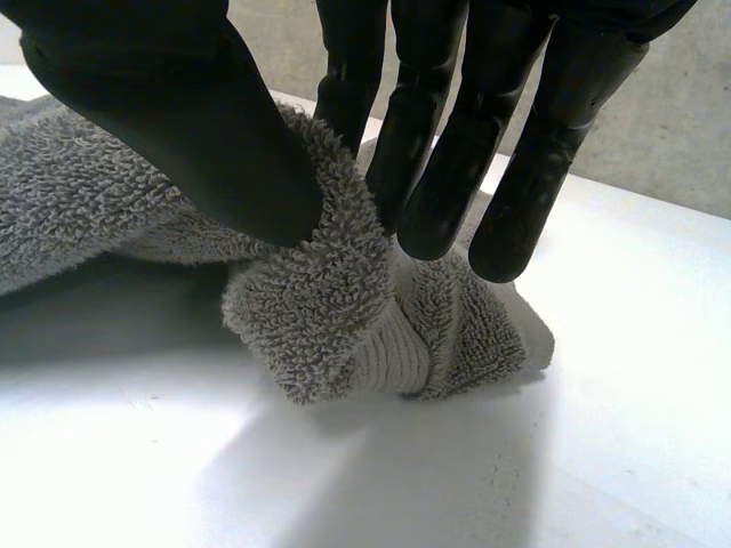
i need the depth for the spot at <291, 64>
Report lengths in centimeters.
78.6 cm.

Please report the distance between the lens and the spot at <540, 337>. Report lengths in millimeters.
196 mm.

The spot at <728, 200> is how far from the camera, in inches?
21.5 in.

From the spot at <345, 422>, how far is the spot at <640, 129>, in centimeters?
58.5 cm.

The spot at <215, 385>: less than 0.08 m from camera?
No.

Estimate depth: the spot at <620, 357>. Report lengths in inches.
9.4 in.

